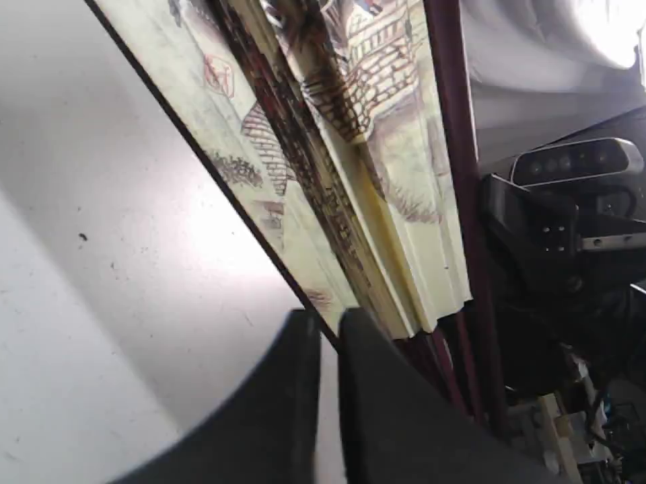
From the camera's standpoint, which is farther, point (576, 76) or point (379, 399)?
point (576, 76)

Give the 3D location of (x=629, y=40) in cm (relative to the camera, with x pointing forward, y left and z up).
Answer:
(245.1, -125.3, 82.4)

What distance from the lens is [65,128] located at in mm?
273

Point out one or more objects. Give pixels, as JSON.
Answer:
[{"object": "painted leaf", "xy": [332, 167]}]

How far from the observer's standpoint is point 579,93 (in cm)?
265.1

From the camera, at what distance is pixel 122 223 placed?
292 mm

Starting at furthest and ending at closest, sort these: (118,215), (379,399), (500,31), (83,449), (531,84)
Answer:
(531,84)
(500,31)
(118,215)
(83,449)
(379,399)

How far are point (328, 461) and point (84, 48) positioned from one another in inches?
12.17

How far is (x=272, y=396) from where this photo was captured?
3.29 inches

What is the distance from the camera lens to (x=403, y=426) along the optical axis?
0.075 meters

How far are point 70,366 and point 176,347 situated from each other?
0.241 ft

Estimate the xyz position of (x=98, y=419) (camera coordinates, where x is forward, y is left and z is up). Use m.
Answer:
(0.240, 0.087, -0.068)

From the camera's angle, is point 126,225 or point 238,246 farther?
point 238,246

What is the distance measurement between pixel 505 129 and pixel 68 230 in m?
2.747

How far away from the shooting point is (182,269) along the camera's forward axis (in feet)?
1.078

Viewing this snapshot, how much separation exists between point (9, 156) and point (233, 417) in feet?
0.661

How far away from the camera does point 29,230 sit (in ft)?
0.775

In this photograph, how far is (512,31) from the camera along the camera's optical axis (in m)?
2.146
